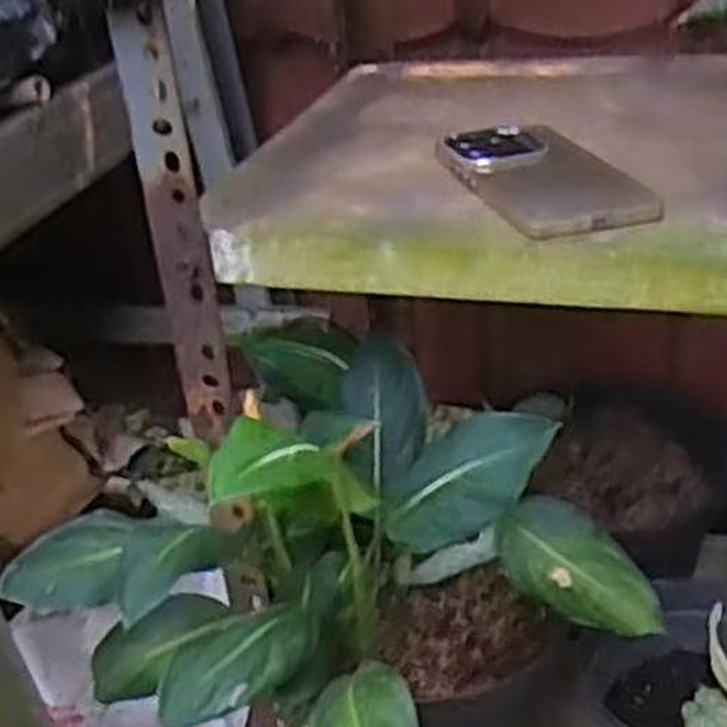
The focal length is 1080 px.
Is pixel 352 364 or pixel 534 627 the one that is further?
pixel 534 627

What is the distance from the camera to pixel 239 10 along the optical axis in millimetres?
1043

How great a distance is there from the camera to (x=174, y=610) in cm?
66.5

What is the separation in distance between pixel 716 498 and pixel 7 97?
0.653 m

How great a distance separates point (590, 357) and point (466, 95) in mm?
428

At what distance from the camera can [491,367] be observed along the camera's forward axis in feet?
3.707

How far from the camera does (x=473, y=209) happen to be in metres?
0.597

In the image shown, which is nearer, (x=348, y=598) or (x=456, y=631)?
(x=348, y=598)

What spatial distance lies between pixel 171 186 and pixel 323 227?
84 millimetres

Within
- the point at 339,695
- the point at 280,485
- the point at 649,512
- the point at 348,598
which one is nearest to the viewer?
the point at 280,485

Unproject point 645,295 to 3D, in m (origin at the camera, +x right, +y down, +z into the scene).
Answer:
(0.141, -0.034, 0.532)

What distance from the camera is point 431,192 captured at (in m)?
0.623

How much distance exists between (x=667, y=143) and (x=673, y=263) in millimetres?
168

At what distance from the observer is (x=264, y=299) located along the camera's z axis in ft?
3.632

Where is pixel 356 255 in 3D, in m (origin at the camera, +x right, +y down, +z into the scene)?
(-0.004, -0.058, 0.577)

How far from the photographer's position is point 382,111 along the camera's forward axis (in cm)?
77.6

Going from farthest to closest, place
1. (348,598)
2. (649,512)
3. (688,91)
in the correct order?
(649,512), (688,91), (348,598)

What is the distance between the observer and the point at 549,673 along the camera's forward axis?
780 mm

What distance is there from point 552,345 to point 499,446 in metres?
0.635

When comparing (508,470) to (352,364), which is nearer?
(508,470)

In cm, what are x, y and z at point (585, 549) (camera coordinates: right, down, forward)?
(13.9, 11.6, 66.6)

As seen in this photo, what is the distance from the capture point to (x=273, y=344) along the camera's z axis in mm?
640

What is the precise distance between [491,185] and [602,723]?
40.3cm
